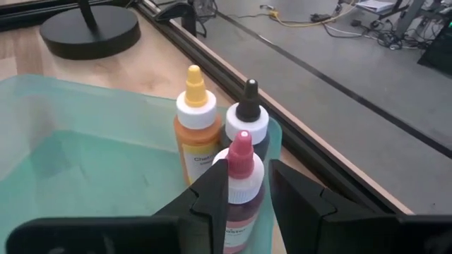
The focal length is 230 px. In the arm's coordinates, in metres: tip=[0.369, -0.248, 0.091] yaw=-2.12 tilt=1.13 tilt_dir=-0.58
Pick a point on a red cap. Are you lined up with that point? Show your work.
Red cap: at (241, 162)
Spot straight below the gripper: (248, 167)
Error right in the picture: about -0.004 m
Error up in the picture: about 0.000 m
Picture right, in the arm's axes = (cos(yaw), sin(yaw)) = (cos(-2.12), sin(-2.12)) = (-0.522, -0.853)
Picture up, in the arm's axes = (-sin(yaw), cos(yaw)) = (0.853, -0.522)
Move = error right * picture right + error up * picture up = -0.004 * (-0.522, -0.853) + 0.000 * (0.853, -0.522) = (0.002, 0.003) m
Goal = tip + move = (0.369, -0.248) + (0.002, 0.003) = (0.371, -0.245) m
Distance to move = sqrt(0.002^2 + 0.003^2) = 0.004 m
Lined up (within 0.02 m)? 0.004 < 0.02, so yes
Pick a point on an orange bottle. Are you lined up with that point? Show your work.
Orange bottle: at (196, 119)
Spot straight below the gripper: (248, 167)
Error right in the picture: about -0.029 m
Error up in the picture: about 0.044 m
Picture right, in the arm's axes = (cos(yaw), sin(yaw)) = (cos(-2.12), sin(-2.12)) = (-0.522, -0.853)
Picture up, in the arm's axes = (-sin(yaw), cos(yaw)) = (0.853, -0.522)
Move = error right * picture right + error up * picture up = -0.029 * (-0.522, -0.853) + 0.044 * (0.853, -0.522) = (0.053, 0.002) m
Goal = tip + move = (0.369, -0.248) + (0.053, 0.002) = (0.422, -0.246) m
Distance to move = sqrt(0.053^2 + 0.002^2) = 0.053 m
Lined up (within 0.02 m)? 0.053 >= 0.02, so no
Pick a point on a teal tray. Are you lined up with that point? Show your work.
Teal tray: at (90, 162)
Spot straight below the gripper: (248, 167)
Error right in the picture: about -0.141 m
Error up in the picture: about 0.071 m
Picture right, in the arm's axes = (cos(yaw), sin(yaw)) = (cos(-2.12), sin(-2.12)) = (-0.522, -0.853)
Picture up, in the arm's axes = (-sin(yaw), cos(yaw)) = (0.853, -0.522)
Move = error right * picture right + error up * picture up = -0.141 * (-0.522, -0.853) + 0.071 * (0.853, -0.522) = (0.134, 0.083) m
Goal = tip + move = (0.369, -0.248) + (0.134, 0.083) = (0.503, -0.165) m
Distance to move = sqrt(0.134^2 + 0.083^2) = 0.158 m
Lined up (within 0.02 m)? 0.158 >= 0.02, so no
